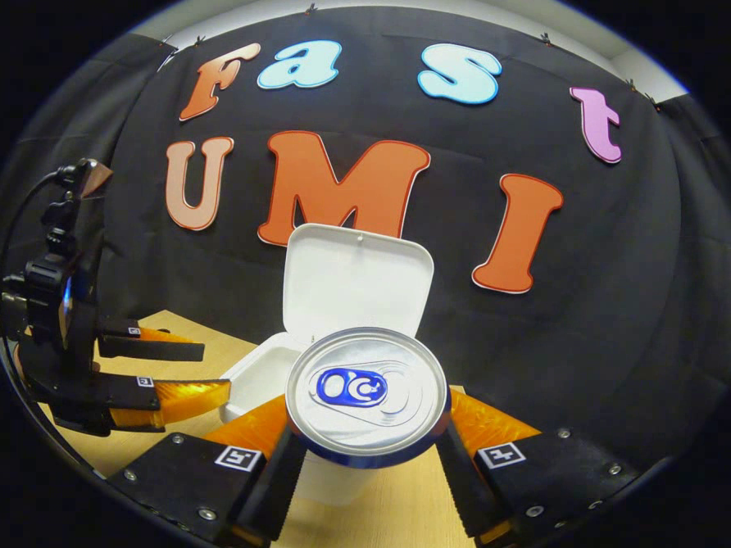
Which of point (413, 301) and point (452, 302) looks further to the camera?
point (452, 302)

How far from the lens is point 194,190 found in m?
0.528

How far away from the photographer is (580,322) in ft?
1.545

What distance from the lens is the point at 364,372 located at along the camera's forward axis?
0.333 ft

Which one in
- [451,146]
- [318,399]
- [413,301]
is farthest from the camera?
[451,146]

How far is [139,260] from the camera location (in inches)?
25.69

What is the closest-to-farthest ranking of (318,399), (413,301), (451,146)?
(318,399) < (413,301) < (451,146)

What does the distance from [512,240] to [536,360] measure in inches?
14.28

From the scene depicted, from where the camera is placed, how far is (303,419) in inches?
3.50

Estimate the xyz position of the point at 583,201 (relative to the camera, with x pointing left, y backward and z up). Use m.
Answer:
(-0.456, -0.387, 0.174)

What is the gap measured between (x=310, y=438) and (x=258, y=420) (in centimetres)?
3.0

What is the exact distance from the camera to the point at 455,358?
22.72 inches

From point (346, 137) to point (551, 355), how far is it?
74.2 centimetres

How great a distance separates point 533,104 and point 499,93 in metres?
0.079

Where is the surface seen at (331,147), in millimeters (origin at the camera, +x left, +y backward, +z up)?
(65, -444, 274)

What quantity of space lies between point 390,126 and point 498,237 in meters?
0.317

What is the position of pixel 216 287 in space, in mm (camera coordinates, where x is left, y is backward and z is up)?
(395, -617, -42)

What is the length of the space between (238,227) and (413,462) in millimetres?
669

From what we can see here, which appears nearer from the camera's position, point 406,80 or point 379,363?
point 379,363

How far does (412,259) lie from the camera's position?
0.283 meters

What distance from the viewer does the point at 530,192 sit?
16.28 inches

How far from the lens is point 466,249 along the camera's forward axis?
484mm
